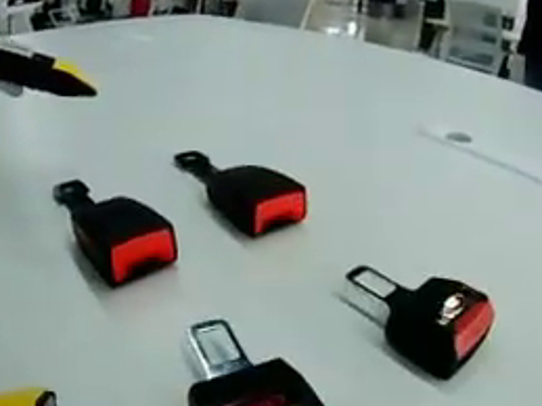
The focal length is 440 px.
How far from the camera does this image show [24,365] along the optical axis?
205 millimetres

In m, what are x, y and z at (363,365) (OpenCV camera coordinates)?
(0.050, 0.089, 0.230)

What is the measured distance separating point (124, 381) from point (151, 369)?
1.7 centimetres

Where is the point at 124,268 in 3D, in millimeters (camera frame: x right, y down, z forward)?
(-91, 41, 265)

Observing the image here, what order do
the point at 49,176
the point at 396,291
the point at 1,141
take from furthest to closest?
the point at 1,141
the point at 49,176
the point at 396,291

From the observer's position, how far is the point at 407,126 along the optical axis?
623mm

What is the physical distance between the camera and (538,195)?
46.7cm

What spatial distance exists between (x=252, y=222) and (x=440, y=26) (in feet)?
14.763

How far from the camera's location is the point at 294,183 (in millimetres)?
350

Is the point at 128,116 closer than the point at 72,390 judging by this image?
No

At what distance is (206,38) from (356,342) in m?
1.076

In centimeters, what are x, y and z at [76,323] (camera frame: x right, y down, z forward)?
(-11.6, 7.1, 24.0)

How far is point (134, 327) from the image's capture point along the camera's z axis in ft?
0.800

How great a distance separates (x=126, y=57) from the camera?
93.2 centimetres

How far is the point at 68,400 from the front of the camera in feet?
0.623

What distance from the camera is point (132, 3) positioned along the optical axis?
5090 mm

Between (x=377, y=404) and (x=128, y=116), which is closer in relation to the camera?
(x=377, y=404)

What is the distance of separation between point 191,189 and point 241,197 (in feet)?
0.284

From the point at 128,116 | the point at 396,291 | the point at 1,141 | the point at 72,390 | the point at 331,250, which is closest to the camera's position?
the point at 72,390

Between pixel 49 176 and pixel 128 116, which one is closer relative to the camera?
pixel 49 176

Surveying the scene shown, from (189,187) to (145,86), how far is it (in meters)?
0.380

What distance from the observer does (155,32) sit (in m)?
1.253

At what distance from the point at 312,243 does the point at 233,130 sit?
25.0cm
